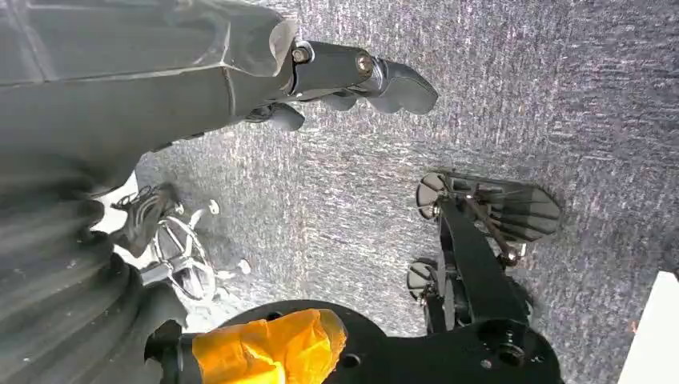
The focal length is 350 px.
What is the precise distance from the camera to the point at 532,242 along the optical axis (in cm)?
60.4

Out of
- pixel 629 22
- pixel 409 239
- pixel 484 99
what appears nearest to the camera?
pixel 629 22

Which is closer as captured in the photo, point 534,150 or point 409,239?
point 534,150

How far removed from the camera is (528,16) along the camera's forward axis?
500 millimetres

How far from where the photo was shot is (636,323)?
1.807 feet

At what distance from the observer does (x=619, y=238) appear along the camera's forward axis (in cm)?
52.6

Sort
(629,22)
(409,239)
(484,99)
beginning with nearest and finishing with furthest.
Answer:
(629,22) < (484,99) < (409,239)

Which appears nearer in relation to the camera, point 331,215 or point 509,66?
point 509,66

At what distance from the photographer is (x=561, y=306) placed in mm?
610

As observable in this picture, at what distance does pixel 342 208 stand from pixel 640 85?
1.864 ft

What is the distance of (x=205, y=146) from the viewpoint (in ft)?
3.372

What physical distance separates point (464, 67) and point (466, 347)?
1.531 feet

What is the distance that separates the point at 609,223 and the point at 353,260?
0.520 m

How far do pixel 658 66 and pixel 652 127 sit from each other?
79 millimetres

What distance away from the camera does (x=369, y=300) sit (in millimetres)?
869

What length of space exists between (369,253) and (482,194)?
1.025 ft

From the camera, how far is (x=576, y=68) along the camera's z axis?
0.488 metres

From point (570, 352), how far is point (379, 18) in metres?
0.704

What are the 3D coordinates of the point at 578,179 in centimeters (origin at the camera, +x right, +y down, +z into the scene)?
(35.9, -2.9, 53.1)

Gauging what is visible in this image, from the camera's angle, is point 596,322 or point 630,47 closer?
point 630,47

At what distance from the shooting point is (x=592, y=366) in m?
0.615

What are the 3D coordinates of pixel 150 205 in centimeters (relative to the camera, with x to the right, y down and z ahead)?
(-65.3, 2.4, 113.4)

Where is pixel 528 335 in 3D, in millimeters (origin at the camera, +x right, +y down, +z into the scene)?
(143, 109, 272)
